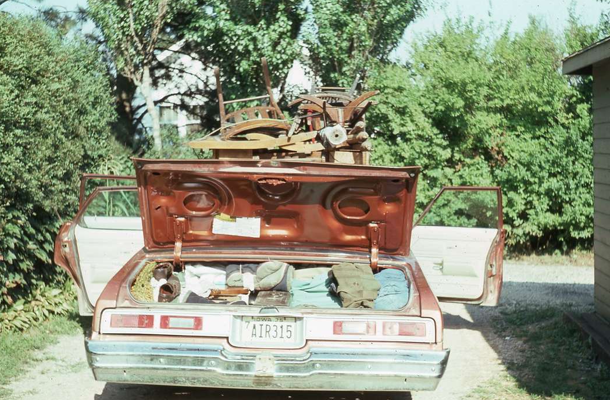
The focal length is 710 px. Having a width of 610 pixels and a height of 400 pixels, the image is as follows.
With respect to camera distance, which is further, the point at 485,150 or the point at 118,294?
the point at 485,150

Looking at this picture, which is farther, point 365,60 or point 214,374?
point 365,60

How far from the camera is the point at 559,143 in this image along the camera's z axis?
39.0ft

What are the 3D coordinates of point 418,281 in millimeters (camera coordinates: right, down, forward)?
(796, 570, 4987)

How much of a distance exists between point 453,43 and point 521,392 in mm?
8147

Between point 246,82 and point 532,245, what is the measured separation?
6248mm

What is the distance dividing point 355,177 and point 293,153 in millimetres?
1486

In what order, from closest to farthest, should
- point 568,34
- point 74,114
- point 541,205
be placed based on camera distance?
point 74,114
point 541,205
point 568,34

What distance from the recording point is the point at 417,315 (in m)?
4.51

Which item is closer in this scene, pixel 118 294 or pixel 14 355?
pixel 118 294

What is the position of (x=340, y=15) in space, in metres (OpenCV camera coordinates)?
(0.67, -3.48, 13.41)

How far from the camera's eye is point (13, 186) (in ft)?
22.1

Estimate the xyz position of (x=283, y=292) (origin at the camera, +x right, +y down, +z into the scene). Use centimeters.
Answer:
(-17, 72, 552)

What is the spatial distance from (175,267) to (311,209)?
1.25 metres

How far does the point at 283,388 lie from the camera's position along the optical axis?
14.7 ft

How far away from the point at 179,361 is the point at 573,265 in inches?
362

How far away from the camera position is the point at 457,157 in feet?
40.8

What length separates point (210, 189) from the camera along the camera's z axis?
541 cm

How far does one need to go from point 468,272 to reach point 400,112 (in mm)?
6170

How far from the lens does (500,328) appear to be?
769 cm

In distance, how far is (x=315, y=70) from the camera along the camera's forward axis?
46.5ft

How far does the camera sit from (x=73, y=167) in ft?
27.6

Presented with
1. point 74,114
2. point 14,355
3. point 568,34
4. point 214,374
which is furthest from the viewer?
point 568,34
